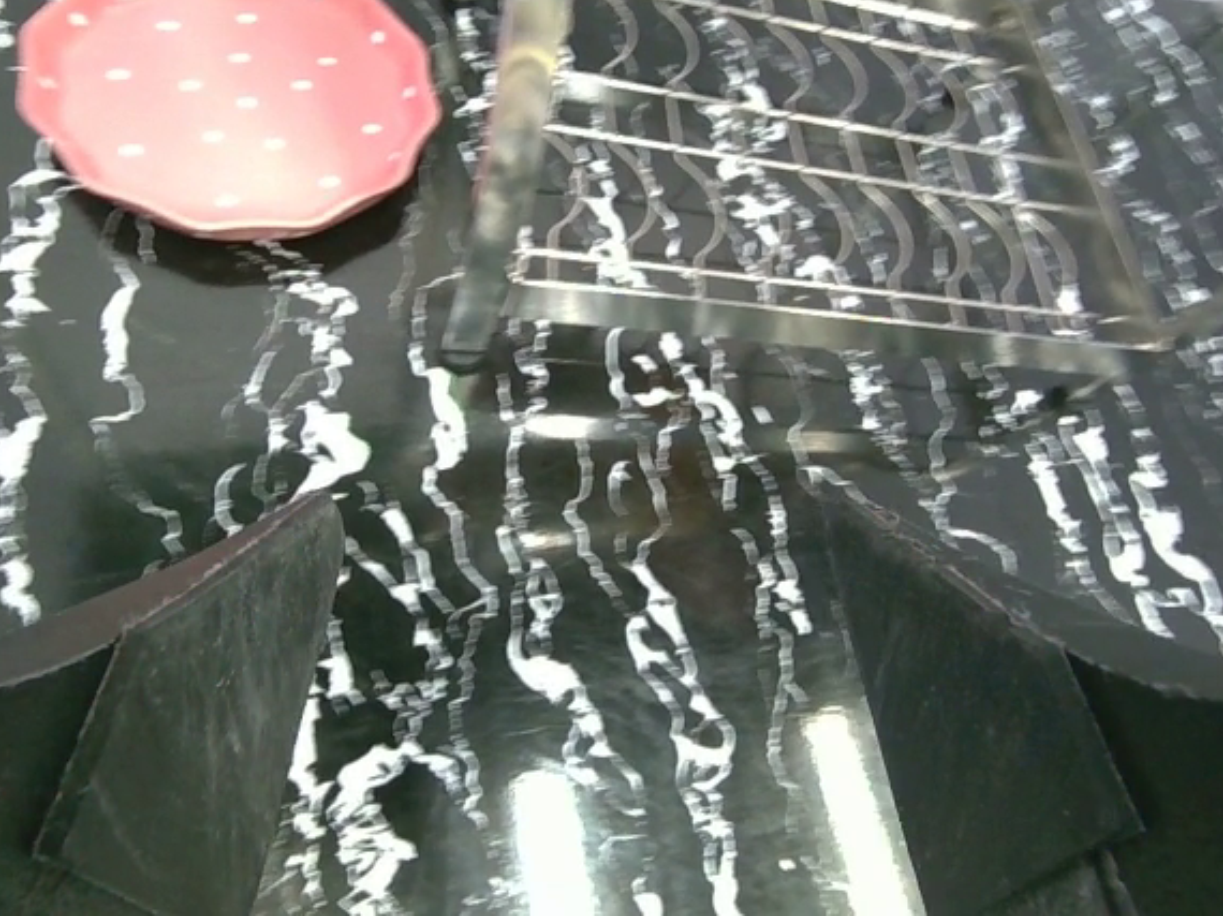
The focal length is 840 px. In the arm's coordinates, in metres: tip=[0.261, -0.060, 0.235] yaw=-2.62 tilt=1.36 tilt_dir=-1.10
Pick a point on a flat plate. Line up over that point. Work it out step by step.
Flat plate: at (224, 89)
Spot straight below the gripper: (448, 703)
Error right in the image ≈ -0.148 m
Error up in the image ≈ 0.296 m
Image right, in the arm's axes = (cos(yaw), sin(yaw)) = (cos(-2.62), sin(-2.62)) = (-0.867, -0.498)
Image up, in the arm's axes = (-sin(yaw), cos(yaw)) = (0.498, -0.867)
Move = error right × image right + error up × image up = -0.148 × (-0.867, -0.498) + 0.296 × (0.498, -0.867) = (0.276, -0.183) m
New position = tip + move = (0.261, -0.060) + (0.276, -0.183) = (0.537, -0.243) m
Distance to move = √(0.276² + (-0.183)²) = 0.331 m
Lined up before moving (within 0.02 m)? 0.331 ≥ 0.02, so no
